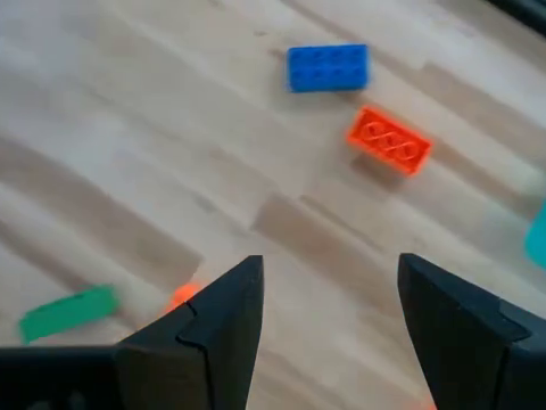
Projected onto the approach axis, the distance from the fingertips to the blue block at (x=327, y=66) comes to 22.9 cm.
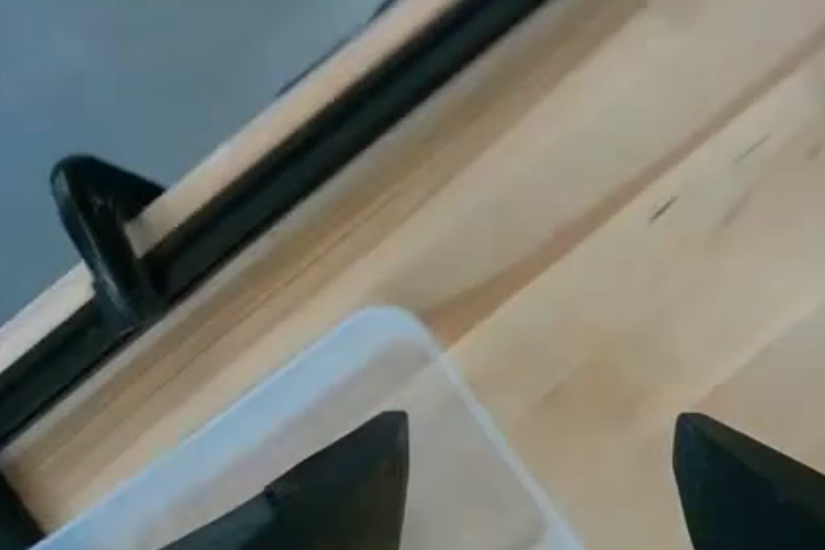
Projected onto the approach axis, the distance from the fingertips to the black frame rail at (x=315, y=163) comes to 18.9 cm.
